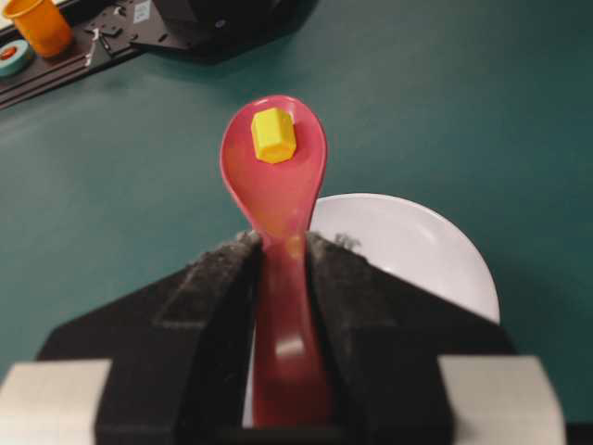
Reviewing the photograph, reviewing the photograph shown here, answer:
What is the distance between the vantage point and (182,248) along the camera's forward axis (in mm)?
438

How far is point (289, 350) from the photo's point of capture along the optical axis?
0.142 m

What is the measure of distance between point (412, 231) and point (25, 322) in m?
0.290

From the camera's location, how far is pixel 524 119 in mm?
421

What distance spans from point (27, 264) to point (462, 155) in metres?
0.343

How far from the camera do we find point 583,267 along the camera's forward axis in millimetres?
336

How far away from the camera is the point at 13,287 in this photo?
46.4 cm

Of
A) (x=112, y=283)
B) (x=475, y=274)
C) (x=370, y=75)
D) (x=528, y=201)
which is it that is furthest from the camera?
(x=370, y=75)

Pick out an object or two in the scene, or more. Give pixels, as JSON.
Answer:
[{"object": "yellow hexagonal prism block", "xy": [273, 136]}]

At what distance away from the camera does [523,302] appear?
33.4 cm

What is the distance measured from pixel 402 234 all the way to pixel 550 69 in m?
0.212

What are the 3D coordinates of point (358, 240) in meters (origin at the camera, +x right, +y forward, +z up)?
(0.038, 0.348, -0.005)

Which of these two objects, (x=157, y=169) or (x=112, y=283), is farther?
(x=157, y=169)

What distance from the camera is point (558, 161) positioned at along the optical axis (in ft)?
1.275

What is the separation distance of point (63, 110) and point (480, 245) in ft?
1.473

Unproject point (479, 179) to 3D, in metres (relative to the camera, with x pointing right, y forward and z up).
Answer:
(0.124, 0.398, 0.034)

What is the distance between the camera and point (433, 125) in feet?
1.455

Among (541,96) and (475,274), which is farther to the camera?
(541,96)
